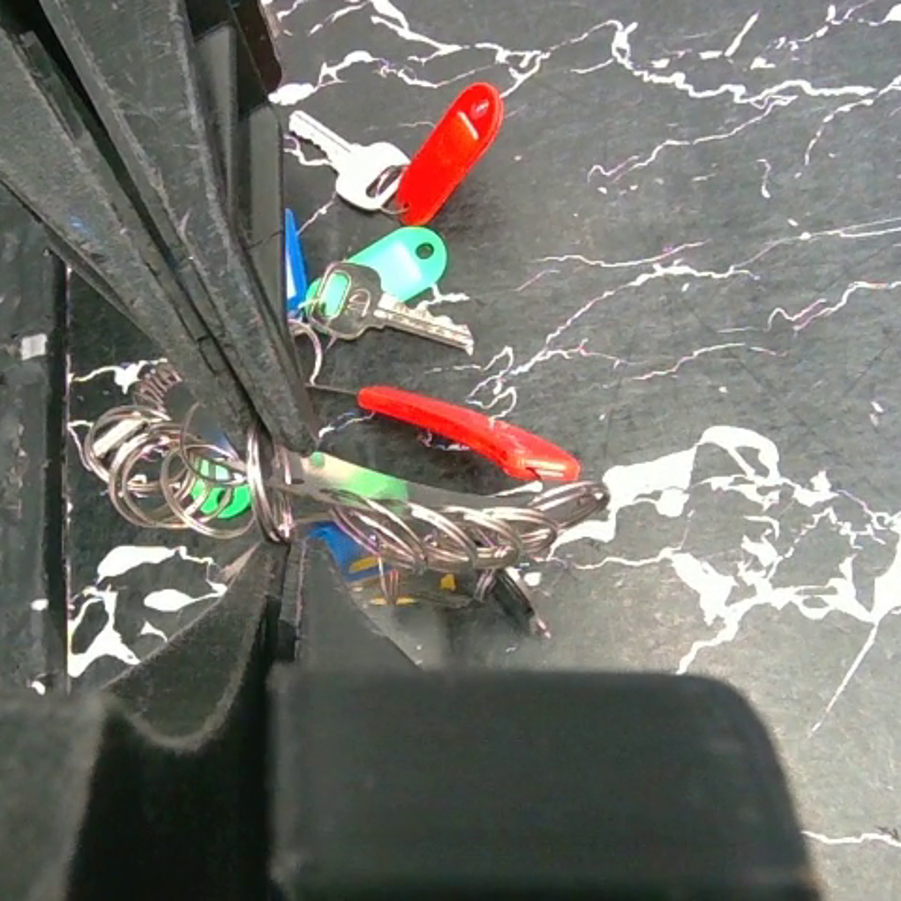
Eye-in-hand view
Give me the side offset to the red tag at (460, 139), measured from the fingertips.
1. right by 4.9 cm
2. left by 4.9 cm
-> 1
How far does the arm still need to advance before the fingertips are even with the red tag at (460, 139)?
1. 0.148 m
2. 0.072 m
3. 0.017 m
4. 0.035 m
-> 1
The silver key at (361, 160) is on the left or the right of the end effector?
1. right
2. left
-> 1
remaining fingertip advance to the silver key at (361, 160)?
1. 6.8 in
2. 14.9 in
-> 1
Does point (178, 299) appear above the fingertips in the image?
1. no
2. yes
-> 2
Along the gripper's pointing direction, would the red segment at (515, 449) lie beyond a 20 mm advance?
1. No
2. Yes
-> 2
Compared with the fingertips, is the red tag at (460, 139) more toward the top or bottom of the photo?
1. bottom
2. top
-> 2
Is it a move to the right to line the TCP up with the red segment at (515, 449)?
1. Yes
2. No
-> 1
